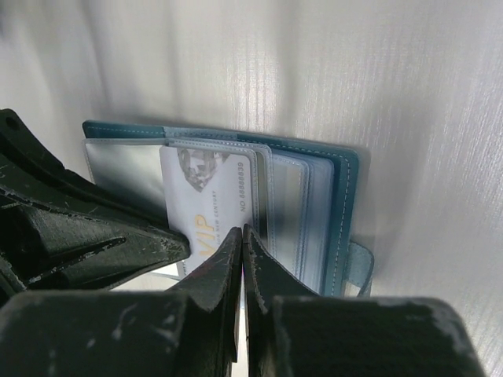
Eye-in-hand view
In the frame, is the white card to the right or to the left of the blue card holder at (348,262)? left
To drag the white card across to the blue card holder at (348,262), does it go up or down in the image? down
